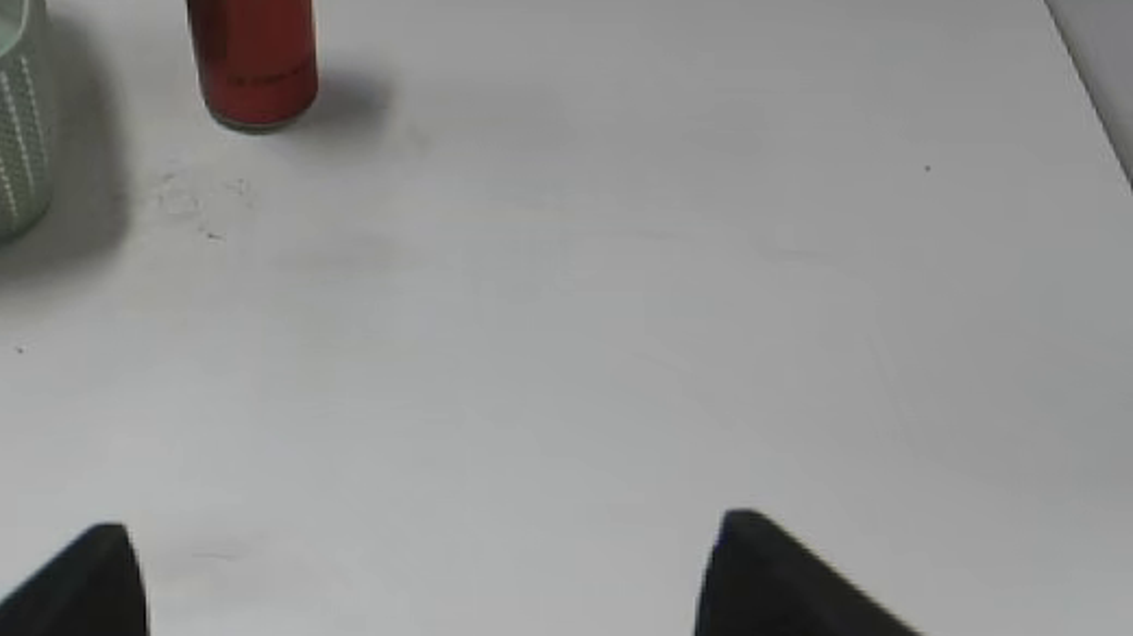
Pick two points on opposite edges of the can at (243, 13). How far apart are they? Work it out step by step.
True size ≈ 5.9 cm
Edge pixels: (187, 19), (313, 6)
Apparent size = √((313 - 187)² + (19 - 6)²) = 127 px
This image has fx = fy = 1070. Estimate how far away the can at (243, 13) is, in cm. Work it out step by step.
Distance from the camera = focal length × true size / apparent size = 1070 × 5.9 / 127 = 49.7 cm
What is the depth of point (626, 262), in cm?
46.4
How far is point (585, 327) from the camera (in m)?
0.440
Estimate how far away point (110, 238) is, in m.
0.486
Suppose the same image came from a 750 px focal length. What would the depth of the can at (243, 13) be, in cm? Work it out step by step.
Distance from the camera = focal length × true size / apparent size = 750 × 5.9 / 127 = 34.8 cm
